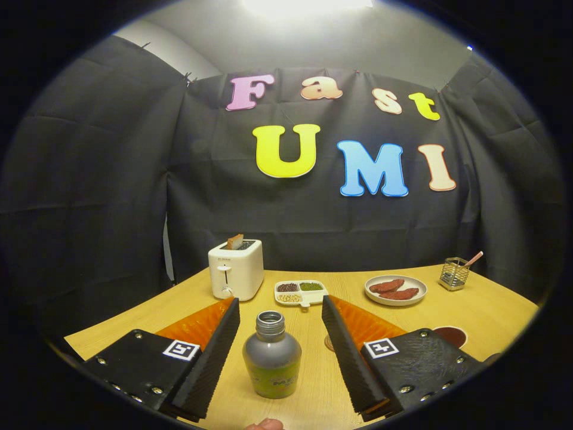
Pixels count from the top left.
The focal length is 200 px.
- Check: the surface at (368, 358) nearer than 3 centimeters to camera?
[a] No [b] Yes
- a
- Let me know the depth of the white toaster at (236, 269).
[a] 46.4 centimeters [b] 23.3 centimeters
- a
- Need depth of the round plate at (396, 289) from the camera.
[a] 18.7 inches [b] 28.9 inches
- a
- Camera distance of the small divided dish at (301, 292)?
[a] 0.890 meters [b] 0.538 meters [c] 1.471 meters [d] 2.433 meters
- b
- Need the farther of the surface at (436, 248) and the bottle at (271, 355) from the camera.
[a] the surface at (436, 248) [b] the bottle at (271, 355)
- a
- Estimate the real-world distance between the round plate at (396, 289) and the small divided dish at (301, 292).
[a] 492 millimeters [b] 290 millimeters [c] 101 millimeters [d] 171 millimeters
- b
